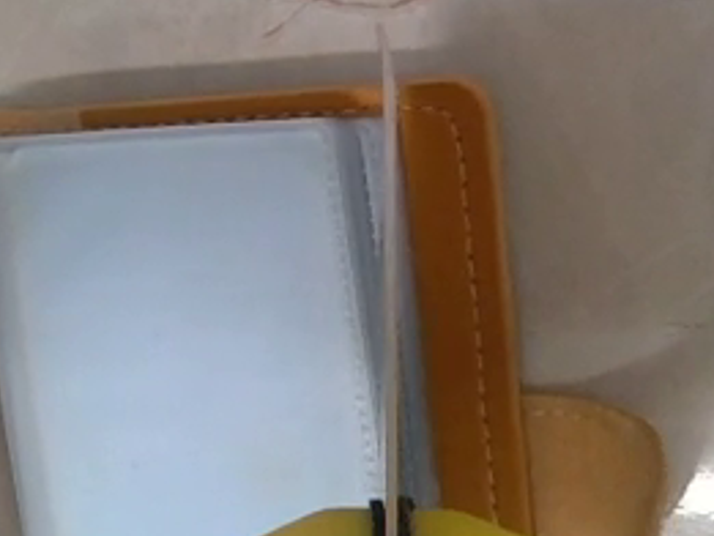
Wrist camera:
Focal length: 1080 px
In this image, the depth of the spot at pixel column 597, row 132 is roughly 0.127 metres.
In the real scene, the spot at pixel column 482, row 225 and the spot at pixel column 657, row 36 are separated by 0.031 metres, point to point.
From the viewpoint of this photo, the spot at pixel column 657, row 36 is 0.121 metres away.
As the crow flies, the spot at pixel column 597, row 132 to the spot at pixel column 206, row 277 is 0.054 metres.
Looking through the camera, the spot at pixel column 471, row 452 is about 0.139 metres away.
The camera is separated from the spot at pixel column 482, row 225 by 0.133 metres.
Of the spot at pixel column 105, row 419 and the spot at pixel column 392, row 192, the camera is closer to the spot at pixel column 392, row 192.
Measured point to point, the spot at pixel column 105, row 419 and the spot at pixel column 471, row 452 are 0.053 metres apart.
